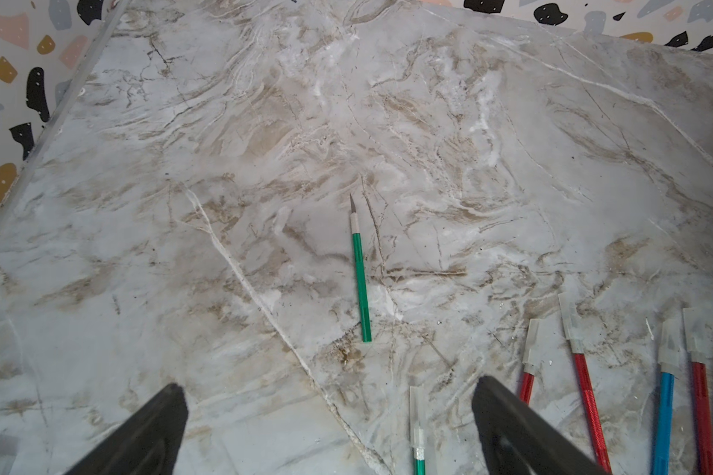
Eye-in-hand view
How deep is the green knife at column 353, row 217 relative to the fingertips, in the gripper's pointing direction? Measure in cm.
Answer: roughly 20.0cm
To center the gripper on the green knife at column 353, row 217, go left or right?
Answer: right
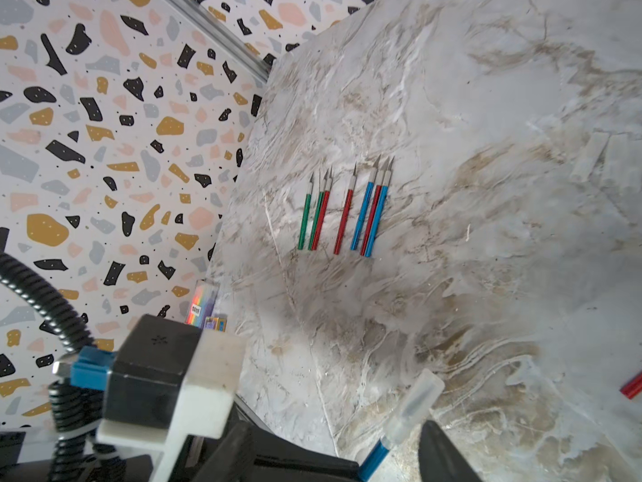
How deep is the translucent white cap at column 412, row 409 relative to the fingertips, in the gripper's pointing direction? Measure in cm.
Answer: roughly 4.5cm
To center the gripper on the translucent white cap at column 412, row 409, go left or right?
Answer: right
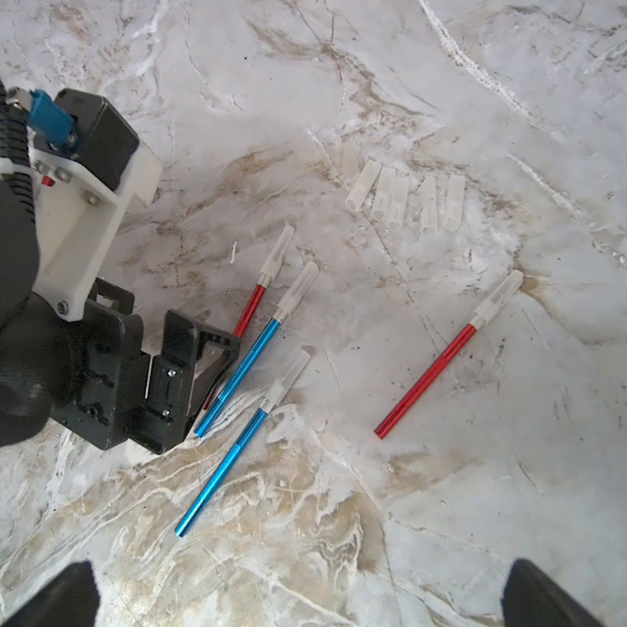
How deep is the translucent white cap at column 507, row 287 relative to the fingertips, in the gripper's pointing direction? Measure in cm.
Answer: roughly 21.2cm
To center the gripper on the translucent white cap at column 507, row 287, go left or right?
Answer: right
